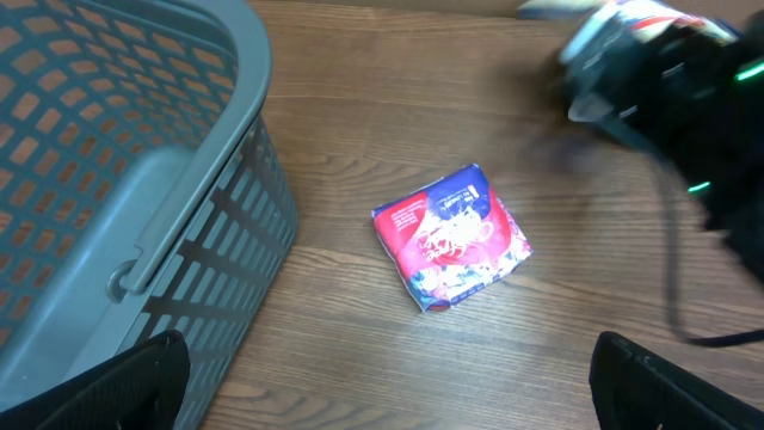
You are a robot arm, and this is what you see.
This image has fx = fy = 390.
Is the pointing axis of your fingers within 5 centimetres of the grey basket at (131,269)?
no
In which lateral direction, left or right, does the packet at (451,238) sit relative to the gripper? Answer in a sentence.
Aligning the TCP with the packet at (451,238) requires a shift to the right.
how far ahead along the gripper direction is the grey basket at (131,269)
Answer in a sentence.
In the gripper's forward direction, the gap from the tips to the grey basket at (131,269) measures 8.0 centimetres.
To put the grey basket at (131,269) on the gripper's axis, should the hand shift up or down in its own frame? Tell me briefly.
Shift down.
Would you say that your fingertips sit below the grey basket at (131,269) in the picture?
Yes.
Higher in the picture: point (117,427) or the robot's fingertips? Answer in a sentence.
The robot's fingertips are higher in the picture.
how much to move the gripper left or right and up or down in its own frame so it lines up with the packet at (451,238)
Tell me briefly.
The gripper should go 7.0 centimetres right and 12.4 centimetres down.
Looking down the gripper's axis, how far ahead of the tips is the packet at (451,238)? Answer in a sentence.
The along-axis distance from the fingertips to the packet at (451,238) works out to 27.7 centimetres.
